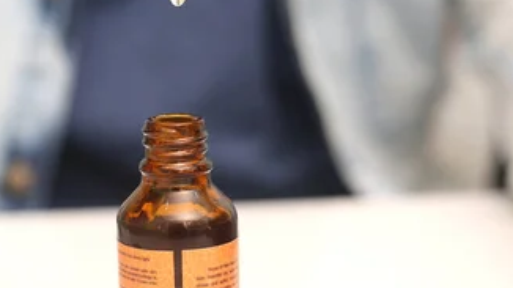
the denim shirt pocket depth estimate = 749 mm
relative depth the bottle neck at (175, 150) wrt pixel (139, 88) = -260 mm
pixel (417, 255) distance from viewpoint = 579 mm
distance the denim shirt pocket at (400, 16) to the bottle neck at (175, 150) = 324 mm
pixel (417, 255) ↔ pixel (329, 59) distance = 164 mm
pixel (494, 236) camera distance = 600 mm
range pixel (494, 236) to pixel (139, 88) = 184 mm
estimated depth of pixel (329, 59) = 725 mm
